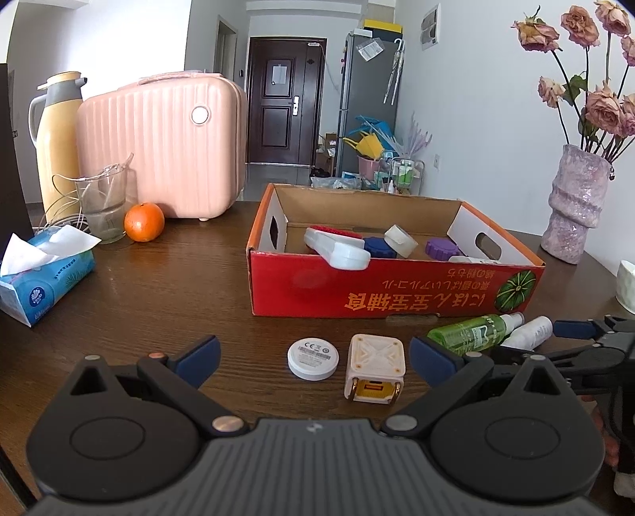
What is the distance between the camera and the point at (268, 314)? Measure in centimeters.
About 27.7 cm.
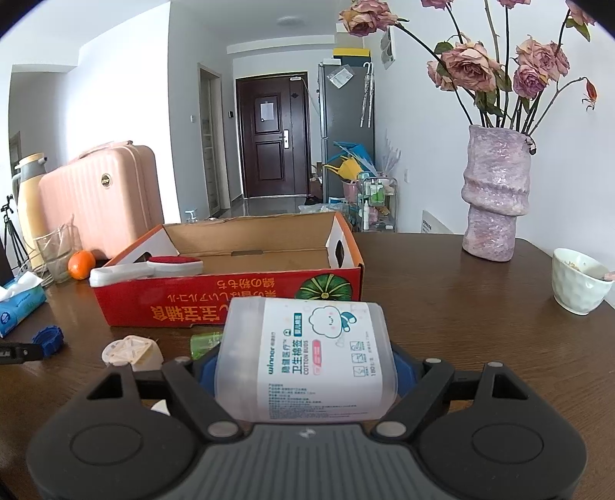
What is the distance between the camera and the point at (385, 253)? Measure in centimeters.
About 49.0 cm.
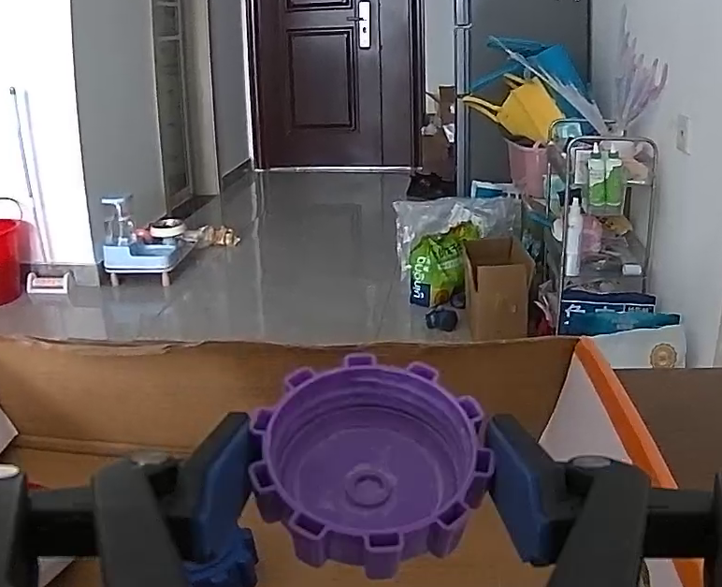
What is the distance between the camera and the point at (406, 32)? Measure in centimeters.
About 427.8 cm.
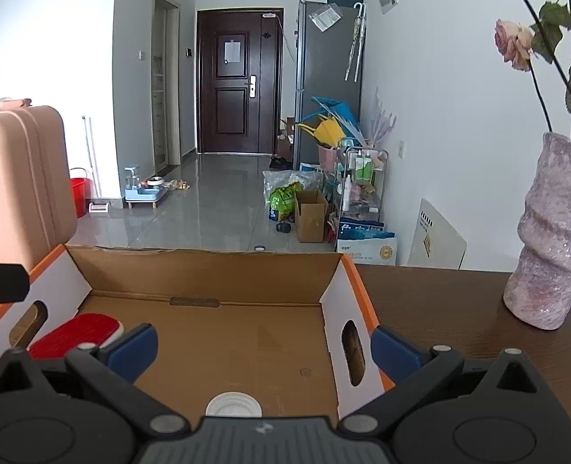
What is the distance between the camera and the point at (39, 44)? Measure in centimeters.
About 192.0 cm.
